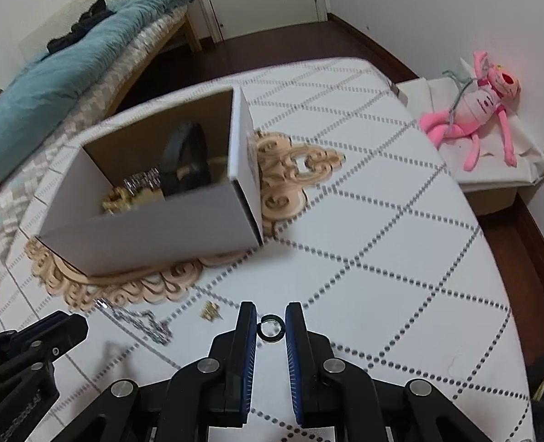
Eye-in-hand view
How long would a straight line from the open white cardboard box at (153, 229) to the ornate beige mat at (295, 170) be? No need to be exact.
About 130 millimetres.
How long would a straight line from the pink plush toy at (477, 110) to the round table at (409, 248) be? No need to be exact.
About 616 millimetres.
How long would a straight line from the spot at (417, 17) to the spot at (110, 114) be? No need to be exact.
About 1131 millimetres.
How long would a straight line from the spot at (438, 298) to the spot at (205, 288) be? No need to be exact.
About 160 millimetres.
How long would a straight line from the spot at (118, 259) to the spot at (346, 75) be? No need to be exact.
About 346 millimetres.
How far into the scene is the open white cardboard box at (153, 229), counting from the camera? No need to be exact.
About 175 millimetres.
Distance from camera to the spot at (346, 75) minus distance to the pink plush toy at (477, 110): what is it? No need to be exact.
About -188 millimetres.
